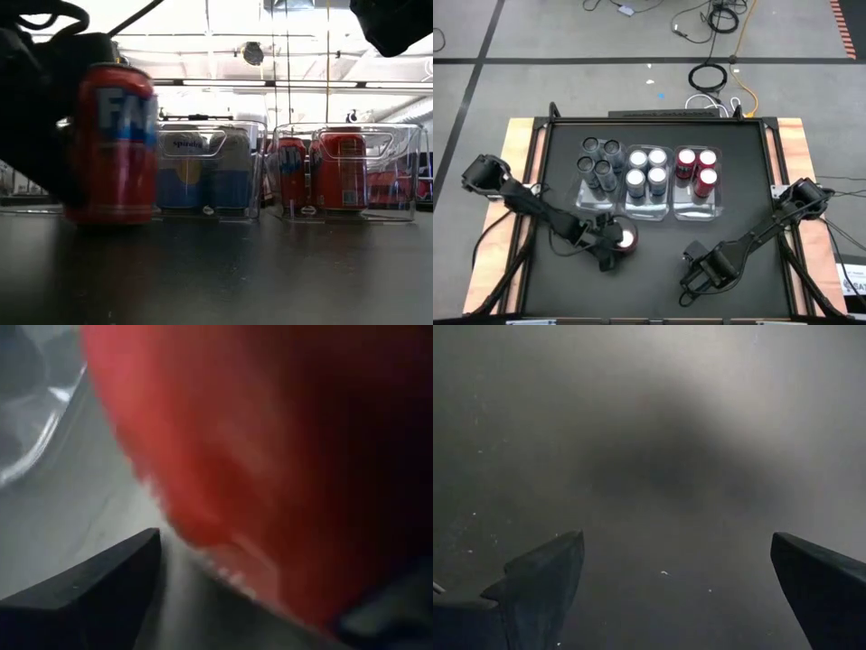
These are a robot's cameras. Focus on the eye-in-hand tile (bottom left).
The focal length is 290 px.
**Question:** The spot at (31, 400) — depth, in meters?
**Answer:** 0.140 m

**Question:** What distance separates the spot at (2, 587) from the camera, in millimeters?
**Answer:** 119 mm

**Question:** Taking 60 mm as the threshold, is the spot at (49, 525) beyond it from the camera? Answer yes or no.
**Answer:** yes

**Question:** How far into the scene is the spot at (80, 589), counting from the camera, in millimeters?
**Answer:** 62 mm

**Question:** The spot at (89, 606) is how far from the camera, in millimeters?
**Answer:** 62 mm

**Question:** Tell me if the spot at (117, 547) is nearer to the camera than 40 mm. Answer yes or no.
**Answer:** no

